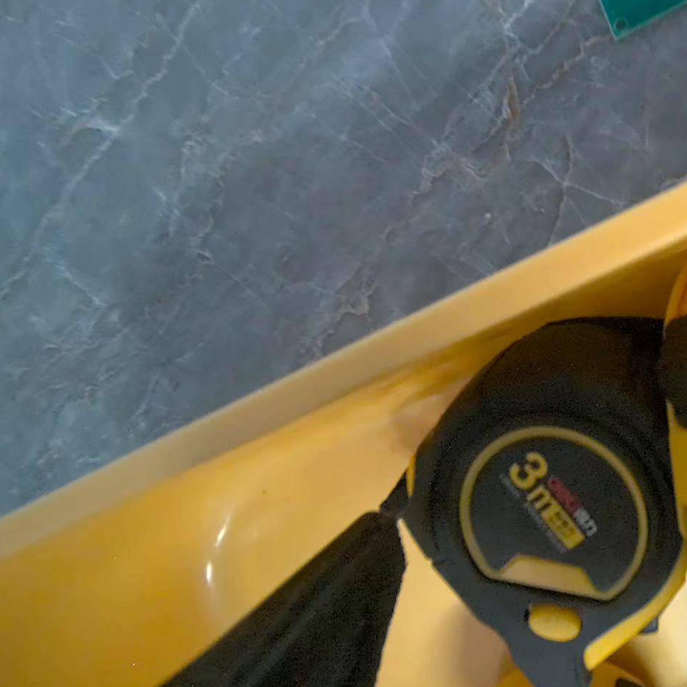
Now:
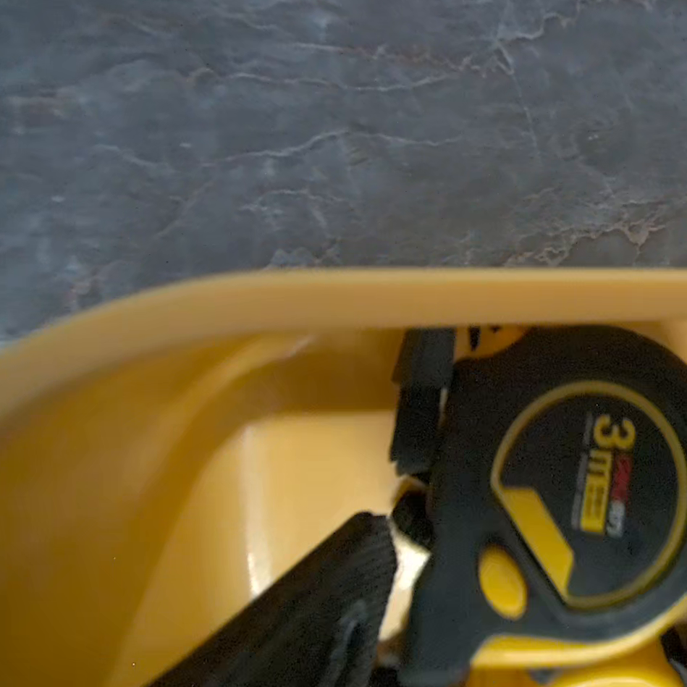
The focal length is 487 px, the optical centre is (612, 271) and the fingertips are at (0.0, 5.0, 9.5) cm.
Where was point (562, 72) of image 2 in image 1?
[239, 234]
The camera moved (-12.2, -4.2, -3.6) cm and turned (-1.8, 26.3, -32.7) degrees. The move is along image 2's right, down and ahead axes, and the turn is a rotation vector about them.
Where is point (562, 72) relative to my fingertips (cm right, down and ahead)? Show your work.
Same point in image 1: (239, 234)
Lens distortion: small
With the camera's turn undone = (239, 234) rotated by (1.8, -26.3, 32.7) degrees = (-179, -244)
Disparity in x = -179 − 562 = -741 px
Pixels from centre = -179 − 612 = -791 px
Depth = (focal length × move right − pixels from centre × move ahead) ÷ disparity = (487 × (-12.2) − (-791) × (-3.6)) ÷ (-741) = (-5941.4 − 2847.6) ÷ (-741) = -8789 ÷ (-741) = 11.9 cm
Right of the camera ≈ -1.2 cm
Down from the camera ≈ -4.6 cm
From the fingertips = (right, down, depth) − fingertips = (-1.2, -4.6, 11.9) − (0.0, 5.0, 9.5) = (-1.2, -9.6, 2.4) cm
Is that point where the fingertips would close? no
